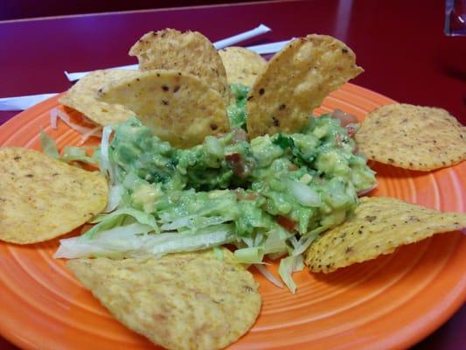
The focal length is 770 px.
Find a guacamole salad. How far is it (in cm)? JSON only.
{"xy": [225, 193], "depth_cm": 36.2}
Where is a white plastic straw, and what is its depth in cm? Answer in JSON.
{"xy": [217, 45], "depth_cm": 57.0}
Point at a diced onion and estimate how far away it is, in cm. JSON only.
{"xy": [304, 194], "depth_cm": 35.4}
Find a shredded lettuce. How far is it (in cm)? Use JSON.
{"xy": [142, 242], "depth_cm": 35.3}
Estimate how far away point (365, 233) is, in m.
0.335
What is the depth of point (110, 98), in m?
0.340
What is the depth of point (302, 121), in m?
0.388
